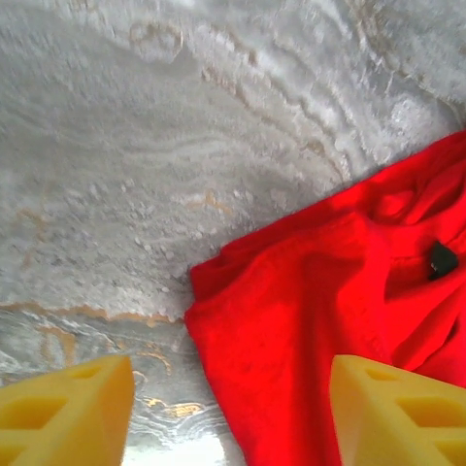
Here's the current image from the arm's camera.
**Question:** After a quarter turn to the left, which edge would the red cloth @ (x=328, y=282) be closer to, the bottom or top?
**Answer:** Top

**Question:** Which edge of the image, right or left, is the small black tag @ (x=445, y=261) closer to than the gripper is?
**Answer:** Right

